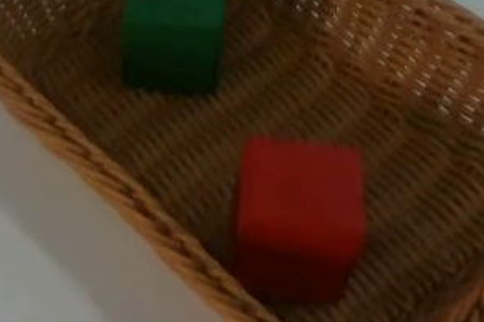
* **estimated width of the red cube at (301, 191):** 5 cm
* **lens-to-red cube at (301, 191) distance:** 41 cm
